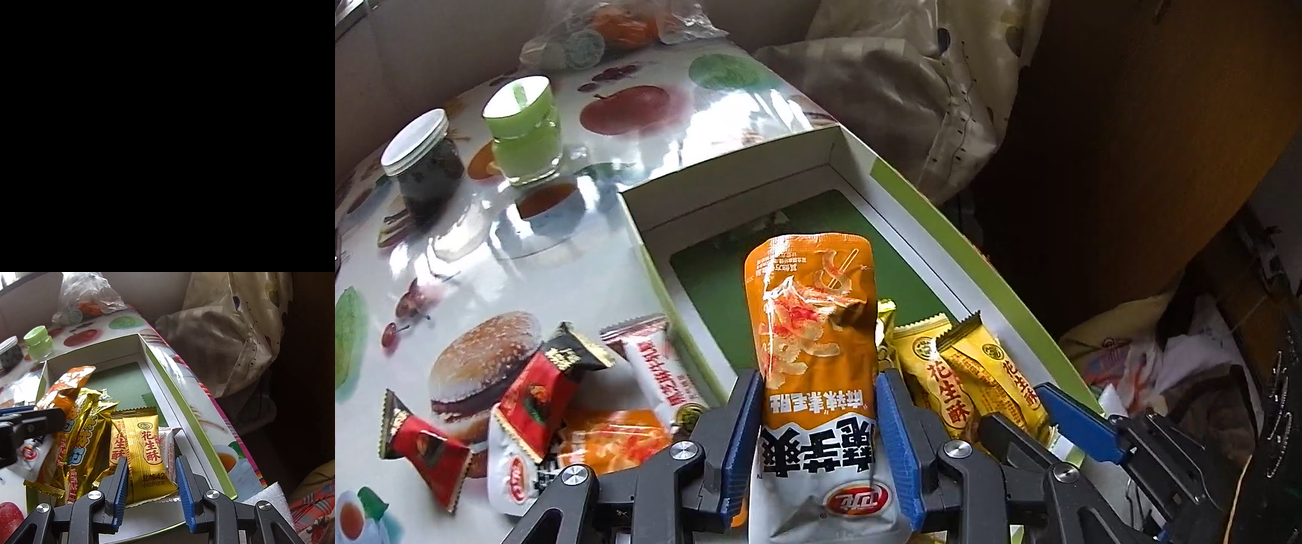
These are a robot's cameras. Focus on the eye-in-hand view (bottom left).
<question>Between the yellow peanut-crisp packet at 149,453 and point 88,396, which is further from where the shot was taken? Reply in plain English.</question>
<answer>Point 88,396 is farther.</answer>
<question>Between point 87,314 and point 184,313, which is further from where the shot was taken? Reply in plain English.</question>
<answer>Point 184,313 is farther.</answer>
<question>Between point 155,303 and point 220,512, which is further from where the shot was taken? Reply in plain English.</question>
<answer>Point 155,303 is farther.</answer>
<question>depth from camera for point 67,309
Reply in plain English.</question>
<answer>Looks like 0.389 m.</answer>
<question>Checking: how far is point 54,296 from my camera right now? Reply in plain English.</question>
<answer>Roughly 0.416 m from the viewpoint.</answer>
